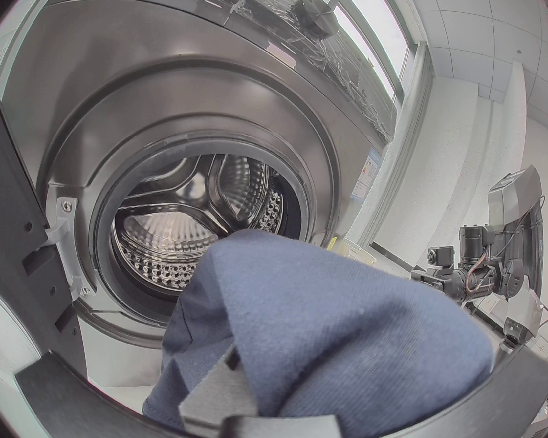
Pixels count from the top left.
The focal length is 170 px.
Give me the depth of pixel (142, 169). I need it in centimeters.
12.9cm
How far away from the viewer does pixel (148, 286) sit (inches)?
9.7in
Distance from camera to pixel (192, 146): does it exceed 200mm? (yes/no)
No
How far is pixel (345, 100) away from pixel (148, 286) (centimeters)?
43.2cm
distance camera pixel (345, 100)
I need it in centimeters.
20.0cm
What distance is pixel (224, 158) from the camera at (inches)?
17.4in
